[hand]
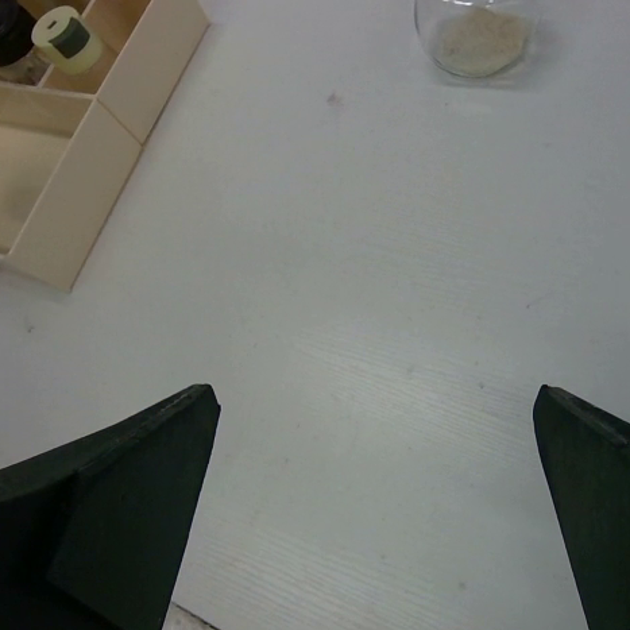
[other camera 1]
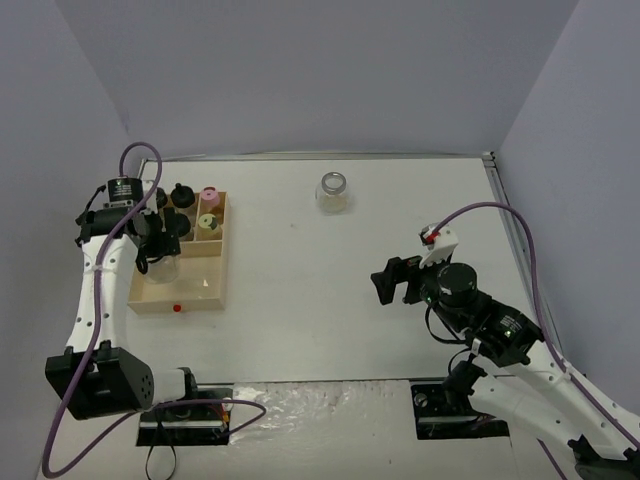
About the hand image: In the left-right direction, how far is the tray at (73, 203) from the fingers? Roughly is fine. Should be 27 cm to the left.
